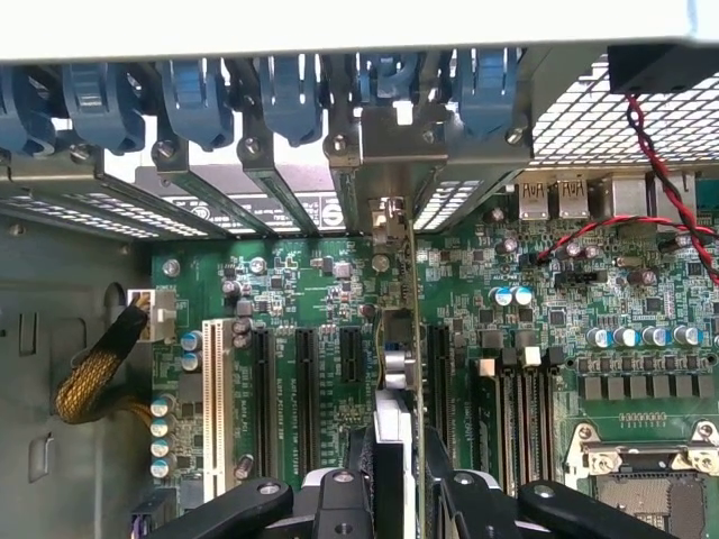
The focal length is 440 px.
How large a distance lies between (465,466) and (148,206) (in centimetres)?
17.4

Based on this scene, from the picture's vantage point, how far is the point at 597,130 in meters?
0.141

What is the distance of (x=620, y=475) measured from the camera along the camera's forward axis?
7.95 inches

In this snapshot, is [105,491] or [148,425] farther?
[148,425]

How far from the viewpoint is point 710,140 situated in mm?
150

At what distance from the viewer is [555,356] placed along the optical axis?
188 millimetres

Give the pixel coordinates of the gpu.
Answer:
(396, 371)

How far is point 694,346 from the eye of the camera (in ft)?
0.679

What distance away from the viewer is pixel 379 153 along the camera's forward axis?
0.333ft

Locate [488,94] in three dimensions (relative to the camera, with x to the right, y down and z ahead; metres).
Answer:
(0.026, -0.036, 0.089)

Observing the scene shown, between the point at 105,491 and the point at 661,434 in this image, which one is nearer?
the point at 105,491

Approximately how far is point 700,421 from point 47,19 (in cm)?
27.0

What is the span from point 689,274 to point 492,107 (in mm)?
180

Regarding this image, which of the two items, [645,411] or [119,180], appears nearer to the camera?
[119,180]

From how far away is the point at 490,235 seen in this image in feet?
0.696

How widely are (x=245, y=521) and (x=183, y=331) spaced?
0.448ft

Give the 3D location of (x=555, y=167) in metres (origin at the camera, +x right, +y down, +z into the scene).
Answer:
(0.080, -0.044, 0.179)

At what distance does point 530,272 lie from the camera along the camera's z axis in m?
0.211
